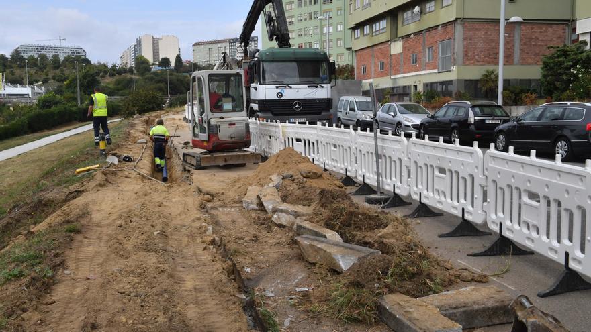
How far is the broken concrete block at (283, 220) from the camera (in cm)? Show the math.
Endpoints: (271, 217), (295, 223)
Real size ≈ 37.8 cm
Size in the image = √((295 − 271)² + (223 − 217)²) = 25 px
Focal length ≈ 570 px
Depth = focal length × real size ÷ size in the image = 570 × 37.8 ÷ 25 = 861.8 cm
